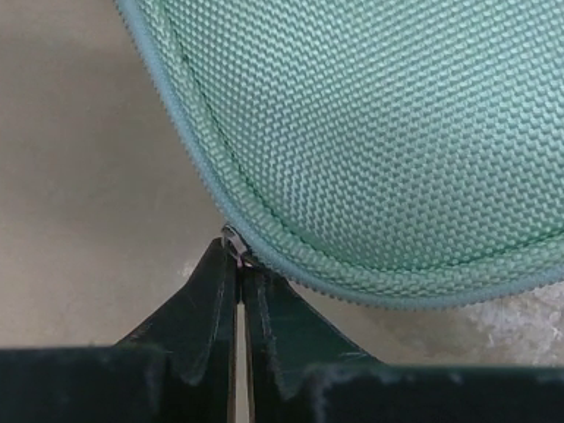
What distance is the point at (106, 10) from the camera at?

Around 21.1 centimetres.

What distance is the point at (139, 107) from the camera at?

Around 21.1 centimetres.

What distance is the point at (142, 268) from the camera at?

Around 21.6 centimetres.

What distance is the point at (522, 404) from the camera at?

Around 3.3 centimetres.

